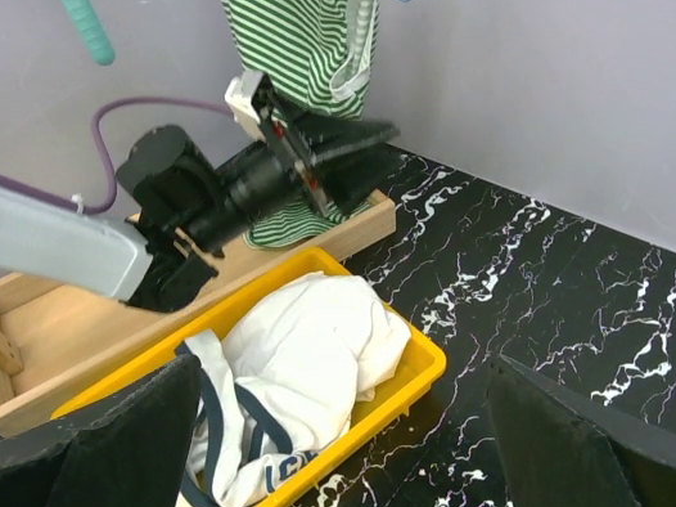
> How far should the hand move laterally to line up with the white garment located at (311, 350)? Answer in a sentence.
It's 3.3 centimeters left.
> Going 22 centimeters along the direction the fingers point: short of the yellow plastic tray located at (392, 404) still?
no
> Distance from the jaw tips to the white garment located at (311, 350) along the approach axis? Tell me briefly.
Estimated 22.9 centimeters.
